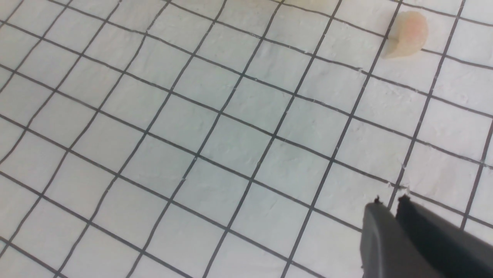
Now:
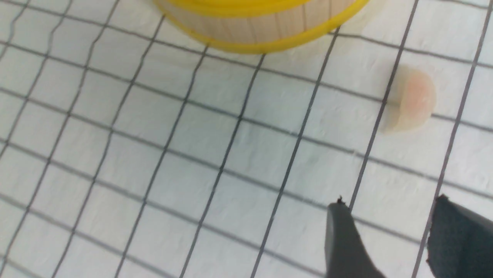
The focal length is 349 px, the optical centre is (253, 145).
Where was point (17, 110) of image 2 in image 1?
[54, 13]
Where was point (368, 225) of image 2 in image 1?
[368, 124]
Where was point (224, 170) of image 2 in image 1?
[245, 76]
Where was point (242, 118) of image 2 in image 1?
[264, 38]
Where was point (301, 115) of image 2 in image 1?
[316, 40]
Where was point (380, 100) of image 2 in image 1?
[382, 36]
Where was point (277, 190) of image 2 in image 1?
[291, 93]
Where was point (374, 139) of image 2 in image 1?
[376, 62]
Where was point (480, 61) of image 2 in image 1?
[462, 15]
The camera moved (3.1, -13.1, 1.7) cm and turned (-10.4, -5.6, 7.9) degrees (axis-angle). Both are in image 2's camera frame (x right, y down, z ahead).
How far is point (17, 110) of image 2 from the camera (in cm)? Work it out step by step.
Match in image 1: (54, 13)
Lens distortion: small
Corrected for the turn = (54, 13) rotated by (10.4, 5.6, -7.9) degrees = (62, -27)
Parallax in y = -27 - 110 = -137 px
Pixels from centre = -27 - 145 = -172 px
Depth = (focal length * move down - pixels from centre * move ahead) / parallax = (349 * (-13.1) - (-172) * 1.7) / (-137) = (-4571.9 - (-292.4)) / (-137) = -4279.5 / (-137) = 31.2 cm
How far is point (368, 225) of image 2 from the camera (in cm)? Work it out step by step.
Match in image 1: (368, 124)
Lens distortion: small
Corrected for the turn = (368, 124) rotated by (10.4, 5.6, -7.9) degrees = (403, 38)
Parallax in y = 38 - 225 = -187 px
Pixels from centre = 38 - 145 = -107 px
Depth = (focal length * move down - pixels from centre * move ahead) / parallax = (349 * (-13.1) - (-107) * 1.7) / (-187) = (-4571.9 - (-181.9)) / (-187) = -4390 / (-187) = 23.5 cm
